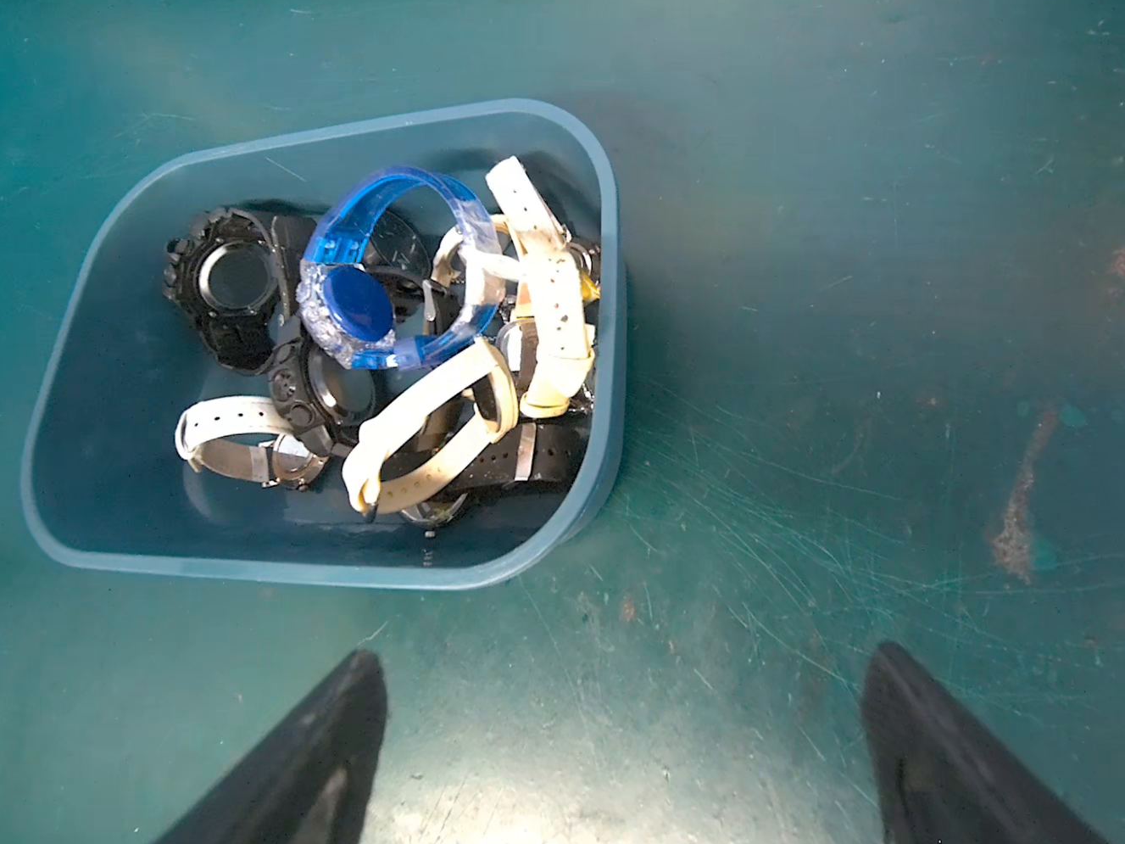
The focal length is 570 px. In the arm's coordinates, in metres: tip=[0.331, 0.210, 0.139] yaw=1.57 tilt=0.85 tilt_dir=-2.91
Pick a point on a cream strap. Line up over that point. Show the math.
Cream strap: at (381, 494)
Spot straight below the gripper: (691, 647)
Gap right in the image ≈ -0.114 m
Gap up in the image ≈ 0.050 m
Image right, in the arm's axes = (cos(yaw), sin(yaw)) = (cos(1.57), sin(1.57)) = (0.001, 1.000)
Image up, in the arm's axes = (-sin(yaw), cos(yaw)) = (-1.000, 0.001)
Move = gap right × image right + gap up × image up = -0.114 × (0.001, 1.000) + 0.050 × (-1.000, 0.001) = (-0.050, -0.114) m
Target = tip + move = (0.331, 0.210) + (-0.050, -0.114) = (0.281, 0.096) m
Length of the move = √((-0.050)² + (-0.114)²) = 0.124 m
Lined up before moving (within 0.02 m)? 0.124 ≥ 0.02, so no
